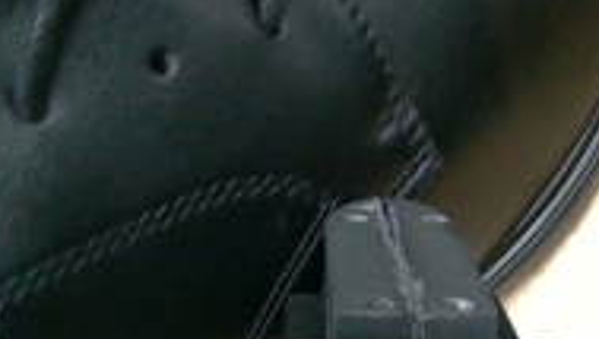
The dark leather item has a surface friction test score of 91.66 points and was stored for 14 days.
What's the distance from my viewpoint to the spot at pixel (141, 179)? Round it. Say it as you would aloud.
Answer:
ten centimetres
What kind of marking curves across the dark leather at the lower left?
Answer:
A double row of stitching
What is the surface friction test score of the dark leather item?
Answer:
Its surface friction test score is 91.66 points.
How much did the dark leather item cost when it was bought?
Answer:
I can't tell its price from the photo.
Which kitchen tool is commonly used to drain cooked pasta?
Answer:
A colander
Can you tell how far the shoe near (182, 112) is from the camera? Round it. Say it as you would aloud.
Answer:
nine centimetres
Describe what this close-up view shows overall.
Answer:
A dark leather item that looks like a shoe fills most of the view, with seams and a small round hole on its surface. A dark gripper finger with a groove down its middle reaches in from the bottom, and a pale, cream-coloured area shows at the lower right.
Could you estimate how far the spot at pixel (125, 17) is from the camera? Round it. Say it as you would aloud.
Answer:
eight centimetres
